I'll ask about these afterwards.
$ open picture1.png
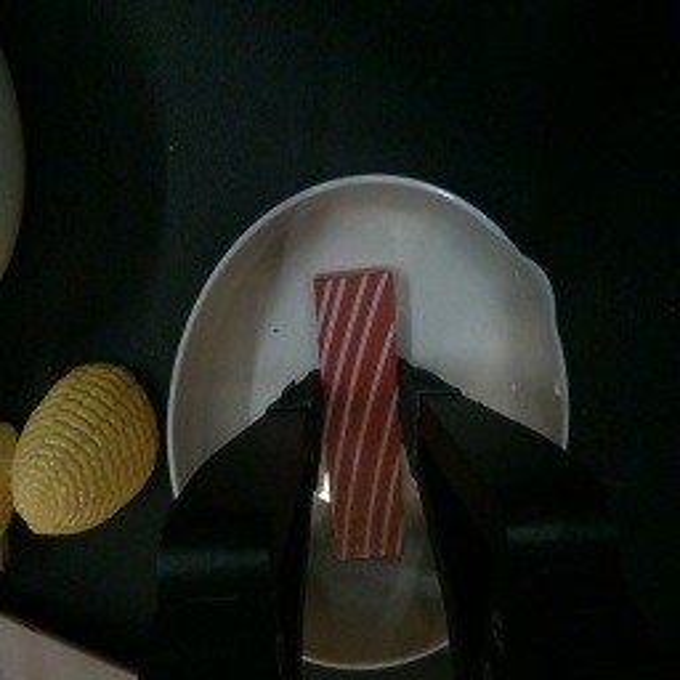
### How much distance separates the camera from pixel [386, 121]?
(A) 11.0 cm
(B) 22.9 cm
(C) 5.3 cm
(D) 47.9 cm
(A) 11.0 cm

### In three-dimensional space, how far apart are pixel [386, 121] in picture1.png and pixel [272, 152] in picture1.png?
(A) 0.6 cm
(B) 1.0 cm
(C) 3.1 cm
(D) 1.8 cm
(C) 3.1 cm

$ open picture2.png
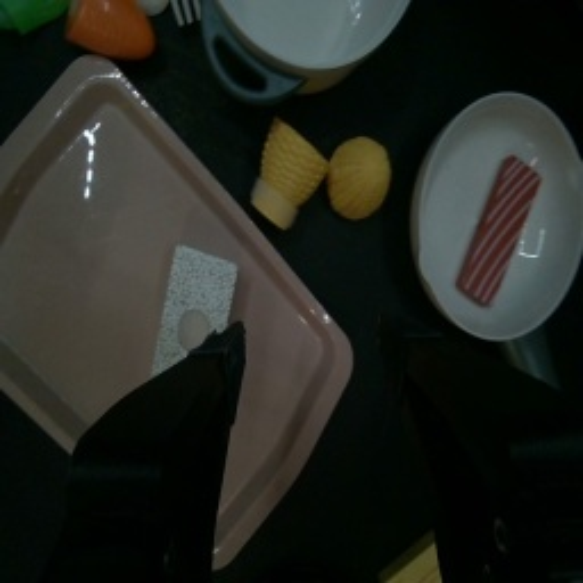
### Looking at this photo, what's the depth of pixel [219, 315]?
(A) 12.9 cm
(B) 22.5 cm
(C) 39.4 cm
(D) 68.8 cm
(B) 22.5 cm

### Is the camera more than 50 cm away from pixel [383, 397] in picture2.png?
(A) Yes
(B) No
(B) No

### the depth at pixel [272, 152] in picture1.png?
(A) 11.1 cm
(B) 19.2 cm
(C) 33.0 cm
(A) 11.1 cm

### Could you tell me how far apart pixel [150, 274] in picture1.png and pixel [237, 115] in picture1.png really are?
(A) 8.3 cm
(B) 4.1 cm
(B) 4.1 cm

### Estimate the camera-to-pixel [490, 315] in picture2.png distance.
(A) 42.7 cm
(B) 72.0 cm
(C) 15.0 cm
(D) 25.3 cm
(D) 25.3 cm

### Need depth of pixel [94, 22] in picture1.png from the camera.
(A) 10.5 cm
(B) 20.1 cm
(A) 10.5 cm

